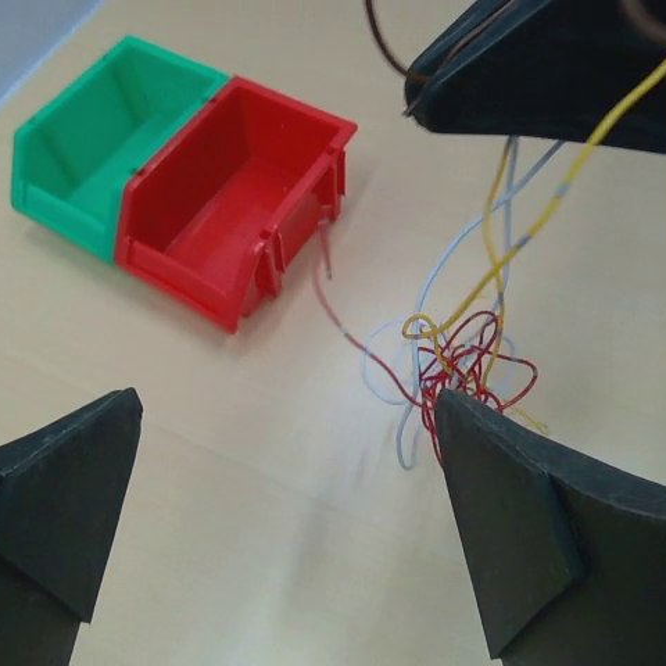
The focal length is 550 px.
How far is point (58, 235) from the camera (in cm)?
48.4
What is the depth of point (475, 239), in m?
0.451
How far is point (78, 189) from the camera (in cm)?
49.8
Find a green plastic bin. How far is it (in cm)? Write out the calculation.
Location: (79, 149)
Endpoints: (45, 225), (159, 47)
Size in pixels = √((159 - 45)² + (225 - 47)²) = 211 px
True size ≈ 18.2 cm
Distance from the camera = focal length × true size / size in pixels = 550 × 18.2 / 211 = 47.4 cm
